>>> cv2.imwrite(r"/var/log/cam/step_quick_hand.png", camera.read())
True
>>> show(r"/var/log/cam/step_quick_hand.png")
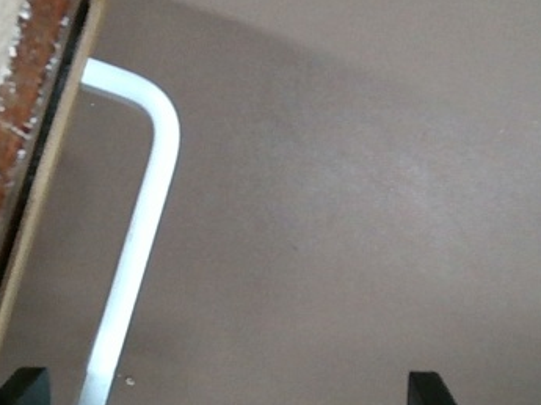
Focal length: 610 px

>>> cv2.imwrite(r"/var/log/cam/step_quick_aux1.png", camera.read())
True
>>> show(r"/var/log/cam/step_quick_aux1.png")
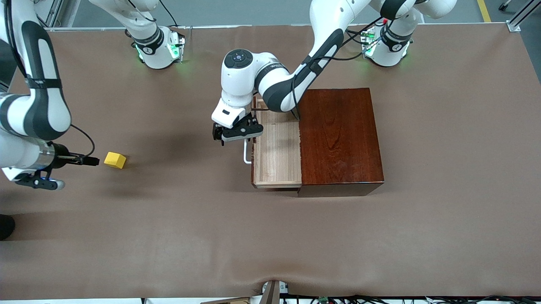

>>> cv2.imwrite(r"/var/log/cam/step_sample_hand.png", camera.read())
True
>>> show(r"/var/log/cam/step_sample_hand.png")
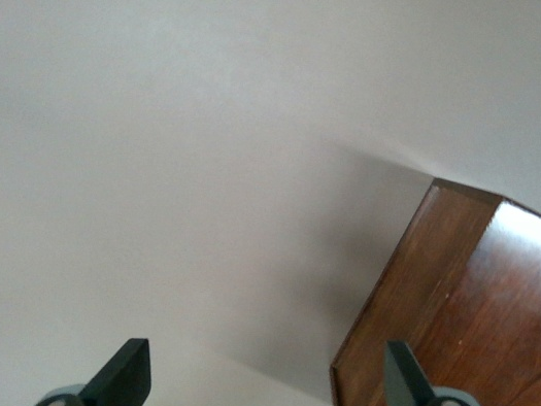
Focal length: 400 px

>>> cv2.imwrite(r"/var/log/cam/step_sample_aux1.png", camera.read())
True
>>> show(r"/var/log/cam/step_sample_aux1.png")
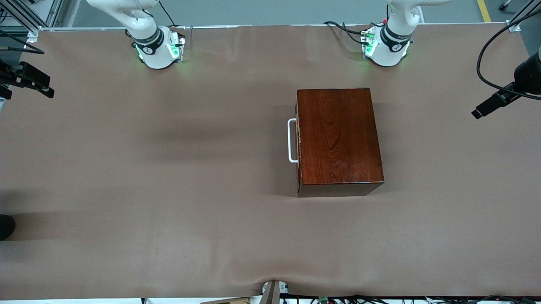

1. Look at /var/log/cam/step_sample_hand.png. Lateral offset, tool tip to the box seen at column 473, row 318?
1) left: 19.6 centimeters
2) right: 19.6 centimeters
2)
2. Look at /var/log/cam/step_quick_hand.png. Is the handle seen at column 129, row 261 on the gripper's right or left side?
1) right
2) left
2)
